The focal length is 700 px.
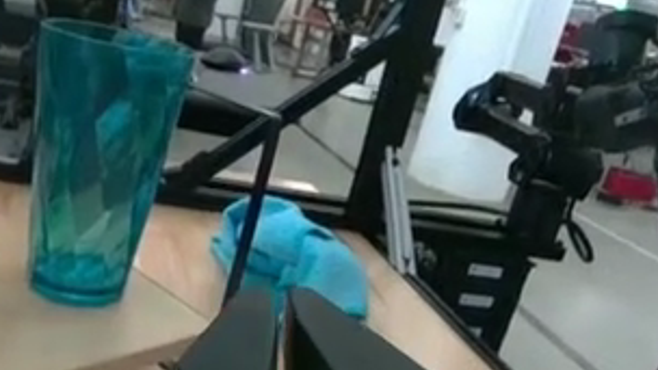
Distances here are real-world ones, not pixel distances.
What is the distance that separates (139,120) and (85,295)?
120 millimetres

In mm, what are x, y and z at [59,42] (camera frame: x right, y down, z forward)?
(-152, -81, 378)

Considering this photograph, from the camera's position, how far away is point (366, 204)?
2.760 feet

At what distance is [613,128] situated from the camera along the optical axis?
825mm

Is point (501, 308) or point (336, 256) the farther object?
point (501, 308)

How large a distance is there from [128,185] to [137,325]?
0.087 m

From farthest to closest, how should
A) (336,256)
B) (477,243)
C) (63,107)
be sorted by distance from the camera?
(477,243) > (336,256) > (63,107)

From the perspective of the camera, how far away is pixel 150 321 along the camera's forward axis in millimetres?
426

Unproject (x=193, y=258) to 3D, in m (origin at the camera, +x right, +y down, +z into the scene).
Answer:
(-0.123, 0.066, 0.620)

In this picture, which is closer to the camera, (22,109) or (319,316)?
(319,316)

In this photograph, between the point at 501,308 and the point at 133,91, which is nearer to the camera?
the point at 133,91

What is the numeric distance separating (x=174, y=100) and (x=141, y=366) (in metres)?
0.159

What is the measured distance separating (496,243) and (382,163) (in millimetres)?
195

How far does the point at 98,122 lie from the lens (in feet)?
1.284

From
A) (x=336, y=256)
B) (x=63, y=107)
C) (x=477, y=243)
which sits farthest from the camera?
(x=477, y=243)

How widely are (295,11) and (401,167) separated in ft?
13.020

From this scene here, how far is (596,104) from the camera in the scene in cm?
83.2

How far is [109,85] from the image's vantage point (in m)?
0.384

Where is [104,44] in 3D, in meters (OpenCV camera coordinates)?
(-0.124, -0.078, 0.373)

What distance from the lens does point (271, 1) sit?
180.81 inches

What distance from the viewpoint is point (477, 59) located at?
151.75 inches

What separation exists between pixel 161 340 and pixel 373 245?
0.442 metres

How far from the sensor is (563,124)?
2.924 ft
